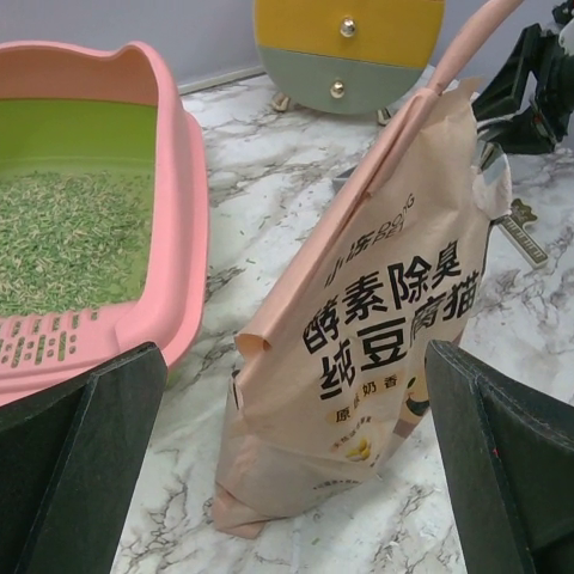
Looking down the gripper's axis, the fingertips are behind the beige pouch at [384, 299] by 2.4 inches.
In the pointing direction, the distance still to close between the jaws and the litter at [37, 245] is 9.5 inches.
The side-to-side move that centers the gripper on the beige pouch at [384, 299] is 1.6 inches to the right.
The arm's lateral step to align the jaws with the litter at [37, 245] is 10.1 inches to the left.
